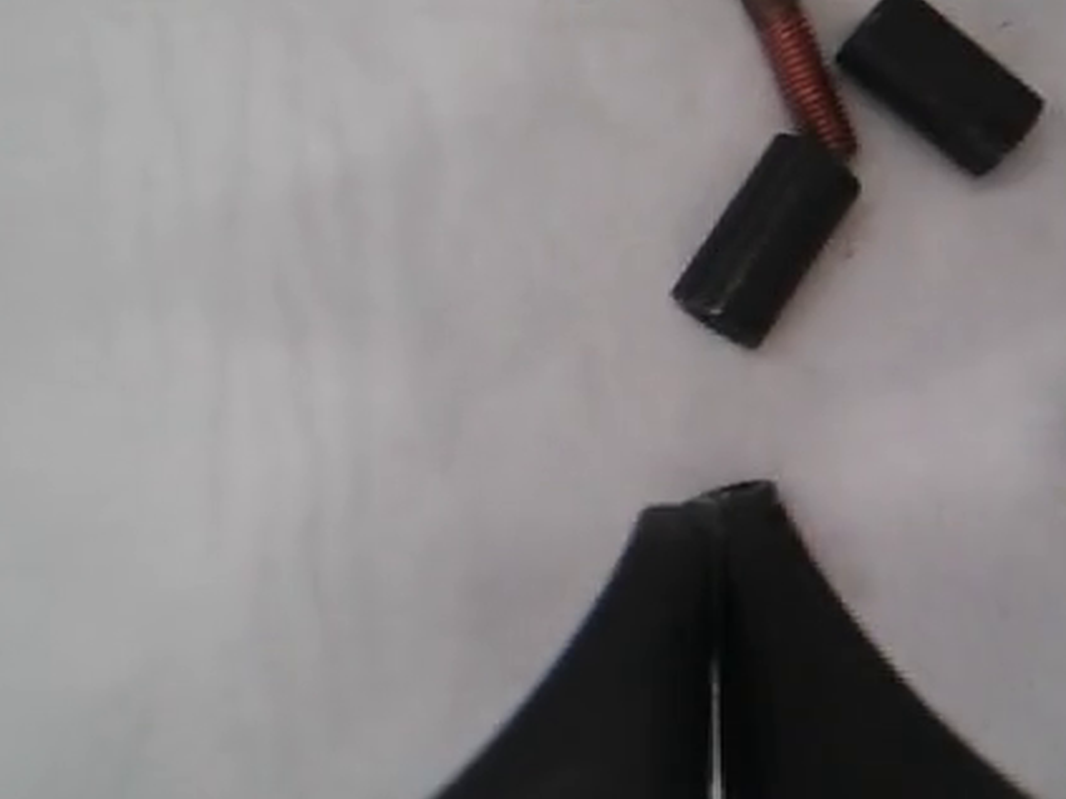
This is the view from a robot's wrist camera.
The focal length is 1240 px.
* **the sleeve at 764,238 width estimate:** 1.7 cm
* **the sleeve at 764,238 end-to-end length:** 3.5 cm
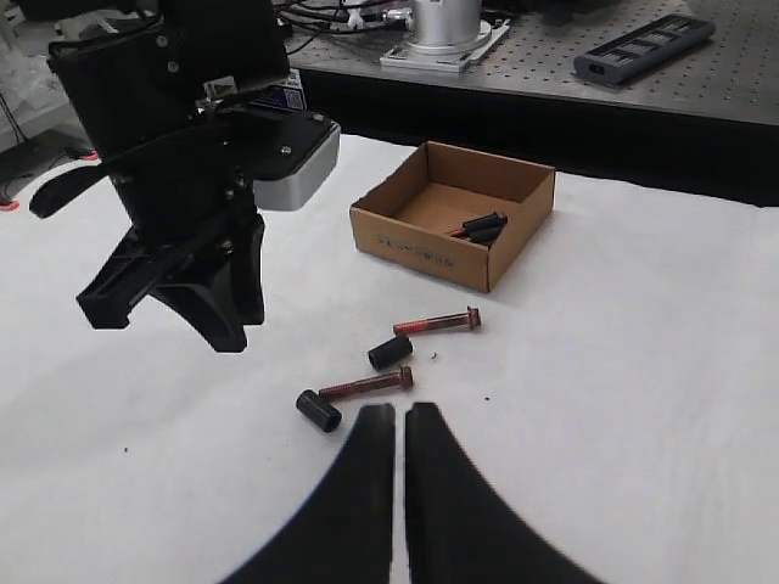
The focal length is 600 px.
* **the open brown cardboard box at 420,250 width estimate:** 16.3 cm
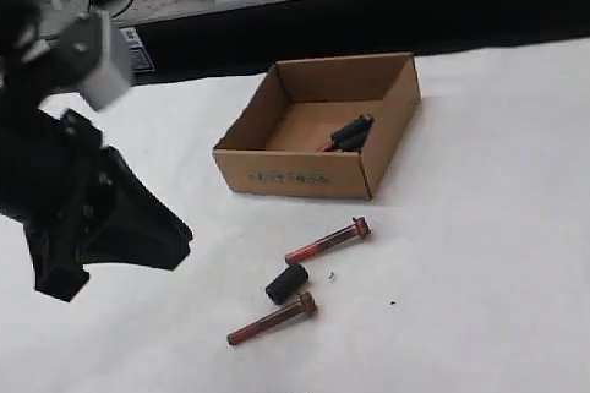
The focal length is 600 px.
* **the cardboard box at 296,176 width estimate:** 16.8 cm
